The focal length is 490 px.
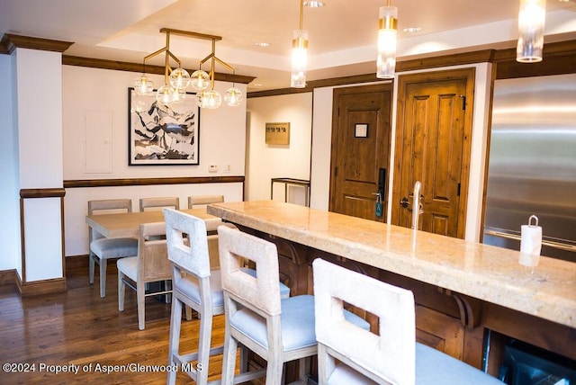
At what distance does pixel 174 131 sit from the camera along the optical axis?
6008 mm

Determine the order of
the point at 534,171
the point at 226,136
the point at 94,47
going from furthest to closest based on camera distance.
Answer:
the point at 226,136 → the point at 94,47 → the point at 534,171

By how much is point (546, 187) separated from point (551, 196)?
8cm

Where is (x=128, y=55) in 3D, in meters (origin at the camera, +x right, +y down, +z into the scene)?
(-1.66, -1.43, 5.07)

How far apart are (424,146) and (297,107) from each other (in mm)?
2728

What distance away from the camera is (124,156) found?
5723 millimetres

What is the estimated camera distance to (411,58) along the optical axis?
4820 mm

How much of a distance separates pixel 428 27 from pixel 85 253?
4358mm

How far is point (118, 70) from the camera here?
5.57m

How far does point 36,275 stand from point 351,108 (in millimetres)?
4044

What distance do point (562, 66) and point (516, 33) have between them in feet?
1.56

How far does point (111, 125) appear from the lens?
5598mm

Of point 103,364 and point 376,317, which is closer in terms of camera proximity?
point 376,317

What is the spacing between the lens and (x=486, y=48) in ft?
13.9

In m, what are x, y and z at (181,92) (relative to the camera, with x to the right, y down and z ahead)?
(-0.96, -0.90, 4.37)

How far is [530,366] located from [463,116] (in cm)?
339

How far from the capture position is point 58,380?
3.01m

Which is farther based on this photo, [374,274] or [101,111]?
[101,111]

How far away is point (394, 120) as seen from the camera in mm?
5461

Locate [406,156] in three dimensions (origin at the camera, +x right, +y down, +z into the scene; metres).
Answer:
(1.30, -0.39, 5.32)

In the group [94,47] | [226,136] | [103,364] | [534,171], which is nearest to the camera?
[103,364]

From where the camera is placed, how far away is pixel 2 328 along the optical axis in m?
3.78
